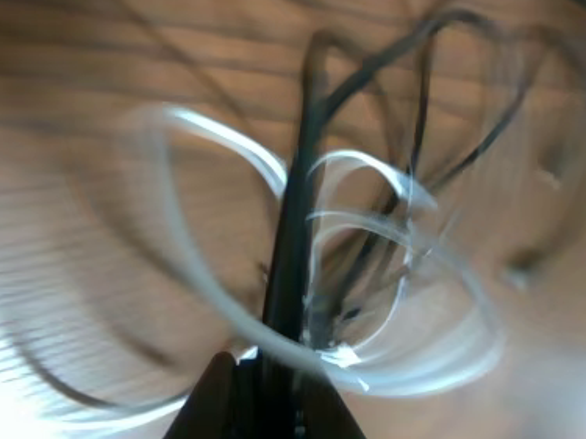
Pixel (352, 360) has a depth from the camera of 10 inches.
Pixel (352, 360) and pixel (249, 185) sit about 5 inches from each other.
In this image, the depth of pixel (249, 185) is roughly 8 inches.
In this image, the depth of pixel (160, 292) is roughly 7 inches.
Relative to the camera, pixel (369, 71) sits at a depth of 9 inches.
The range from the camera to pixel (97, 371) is 7 inches.
